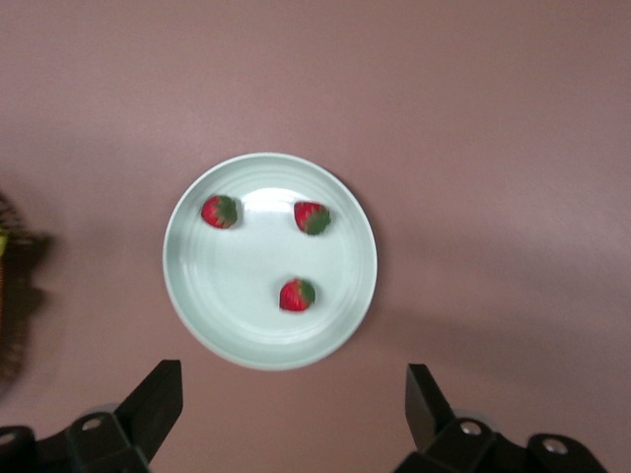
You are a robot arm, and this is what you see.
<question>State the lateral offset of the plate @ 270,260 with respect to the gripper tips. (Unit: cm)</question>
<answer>Left: 4 cm.</answer>
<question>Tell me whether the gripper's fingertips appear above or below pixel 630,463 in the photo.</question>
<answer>Above.</answer>
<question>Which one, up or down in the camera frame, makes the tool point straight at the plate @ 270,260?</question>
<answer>Up.</answer>
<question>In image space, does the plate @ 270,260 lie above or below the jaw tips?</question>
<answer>Above.</answer>
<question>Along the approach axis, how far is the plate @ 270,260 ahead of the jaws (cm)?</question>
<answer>Around 21 cm.</answer>
